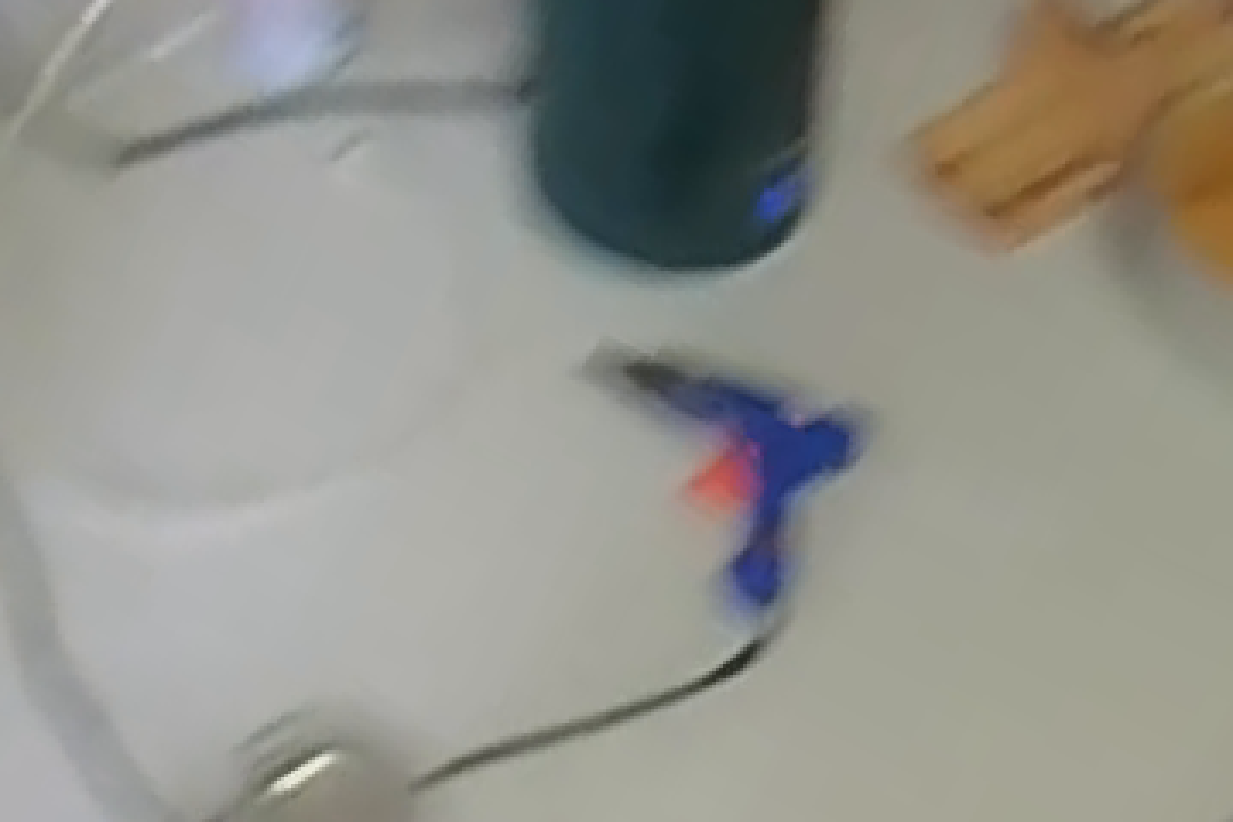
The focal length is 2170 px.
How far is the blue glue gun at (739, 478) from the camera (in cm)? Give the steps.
Endpoints: (615, 350), (771, 609)
Physical size ≈ 13.1 cm
Apparent size = √((771 - 615)² + (609 - 350)²) = 302 px
Distance from the camera = focal length · physical size / apparent size = 2170 · 13.1 / 302 = 94.1 cm
